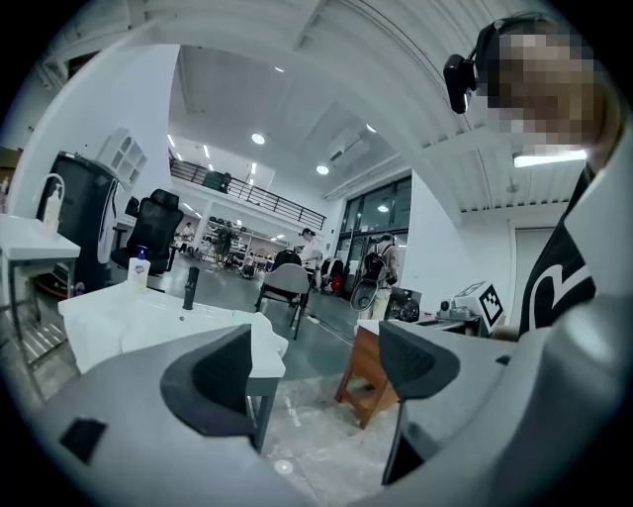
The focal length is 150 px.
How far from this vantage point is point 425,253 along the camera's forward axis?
3.048 meters

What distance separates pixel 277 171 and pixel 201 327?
24.327ft

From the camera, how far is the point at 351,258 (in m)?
5.741

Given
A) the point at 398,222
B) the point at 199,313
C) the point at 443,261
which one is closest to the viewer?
the point at 199,313

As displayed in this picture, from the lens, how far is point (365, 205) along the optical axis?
5.985 meters

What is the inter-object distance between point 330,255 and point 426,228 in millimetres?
4052

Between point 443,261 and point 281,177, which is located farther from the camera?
point 281,177

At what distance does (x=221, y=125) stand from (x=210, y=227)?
4369 millimetres

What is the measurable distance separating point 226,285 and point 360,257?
13.968 ft

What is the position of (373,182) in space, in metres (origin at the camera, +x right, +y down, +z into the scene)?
(2.085, -2.623, 5.227)

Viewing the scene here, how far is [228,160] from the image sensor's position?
573.5 cm

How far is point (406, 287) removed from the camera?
323.4cm

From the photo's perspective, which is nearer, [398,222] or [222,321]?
[222,321]

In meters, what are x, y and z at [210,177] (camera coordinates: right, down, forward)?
(-4.600, -3.123, 5.139)

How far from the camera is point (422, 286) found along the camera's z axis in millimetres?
2894

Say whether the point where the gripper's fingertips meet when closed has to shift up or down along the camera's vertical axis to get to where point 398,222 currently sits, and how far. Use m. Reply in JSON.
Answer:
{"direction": "up", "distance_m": 0.980}

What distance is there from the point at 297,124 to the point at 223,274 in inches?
229.37

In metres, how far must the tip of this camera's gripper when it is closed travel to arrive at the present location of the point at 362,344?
1.170

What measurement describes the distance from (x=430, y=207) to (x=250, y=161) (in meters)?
7.266

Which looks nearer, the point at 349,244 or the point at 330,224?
the point at 349,244

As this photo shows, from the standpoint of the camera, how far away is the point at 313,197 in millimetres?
7379

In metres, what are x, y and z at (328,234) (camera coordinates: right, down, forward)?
(0.482, -0.814, 7.029)

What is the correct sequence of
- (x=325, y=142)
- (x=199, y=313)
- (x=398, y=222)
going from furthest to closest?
(x=325, y=142), (x=398, y=222), (x=199, y=313)

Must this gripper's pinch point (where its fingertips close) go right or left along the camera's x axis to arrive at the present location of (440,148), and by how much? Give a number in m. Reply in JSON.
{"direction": "right", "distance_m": 1.488}

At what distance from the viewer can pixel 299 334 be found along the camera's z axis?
1.672 meters

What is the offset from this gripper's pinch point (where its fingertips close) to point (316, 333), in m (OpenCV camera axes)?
(-0.031, 1.033, 1.722)

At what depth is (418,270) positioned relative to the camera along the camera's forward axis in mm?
3086
